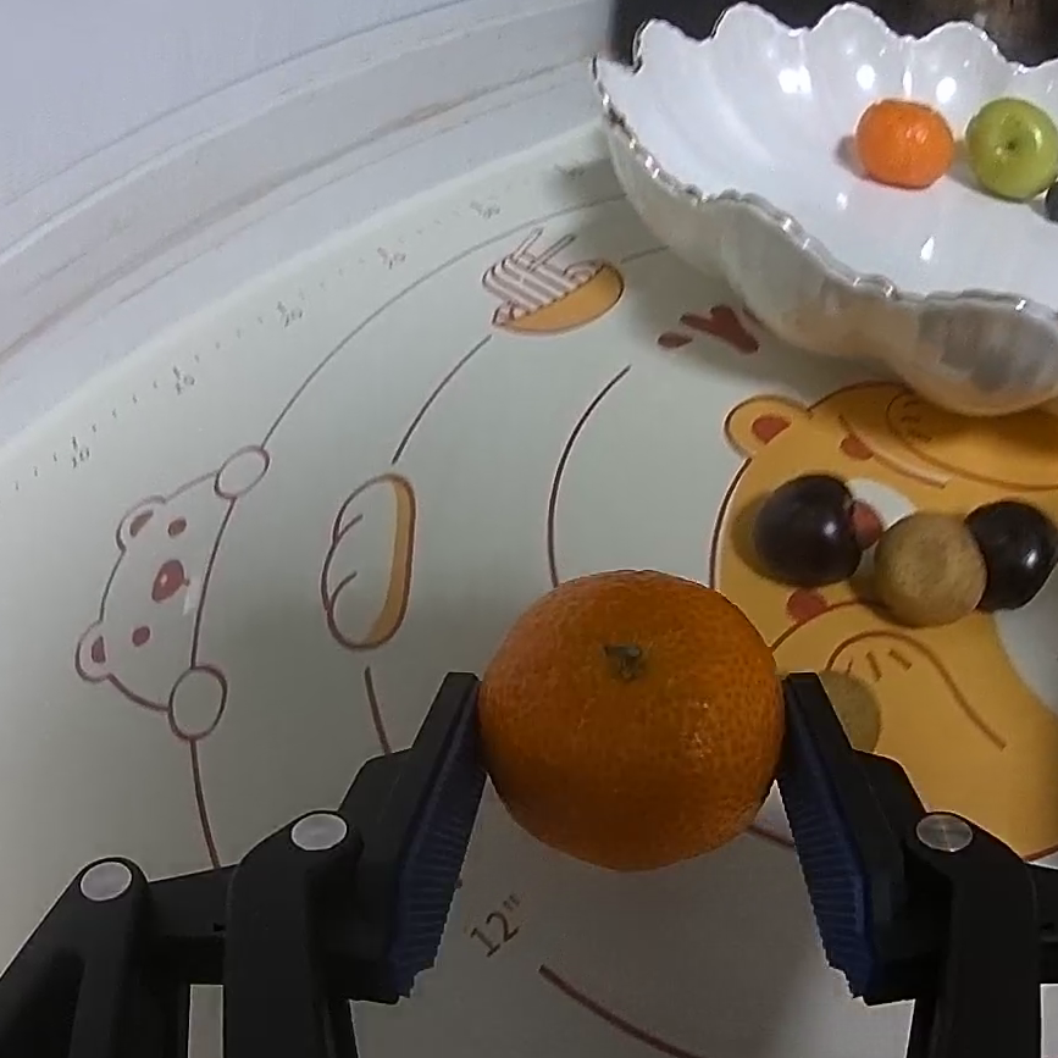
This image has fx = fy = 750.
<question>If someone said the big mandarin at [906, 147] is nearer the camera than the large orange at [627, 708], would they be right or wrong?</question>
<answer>Wrong</answer>
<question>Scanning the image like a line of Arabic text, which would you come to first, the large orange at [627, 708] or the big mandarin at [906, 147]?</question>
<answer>The big mandarin</answer>
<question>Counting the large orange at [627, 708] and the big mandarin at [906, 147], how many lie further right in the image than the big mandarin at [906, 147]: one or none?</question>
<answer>None</answer>
